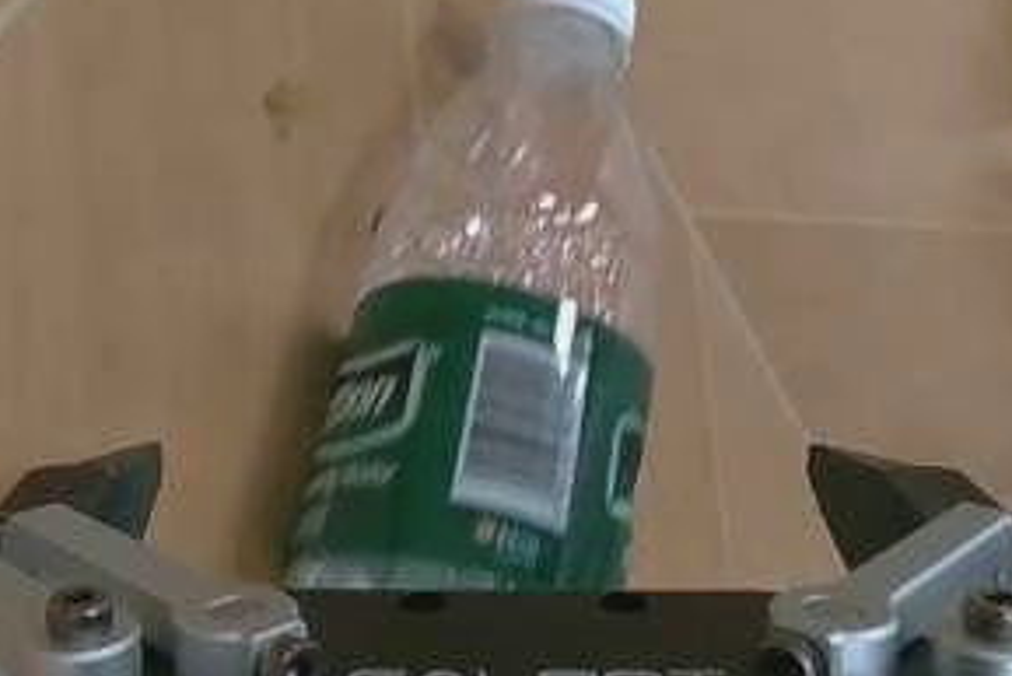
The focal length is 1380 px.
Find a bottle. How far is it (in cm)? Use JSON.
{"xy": [481, 443], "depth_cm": 23.9}
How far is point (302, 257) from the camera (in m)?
0.283
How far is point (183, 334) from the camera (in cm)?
25.3
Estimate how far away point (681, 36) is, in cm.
44.6
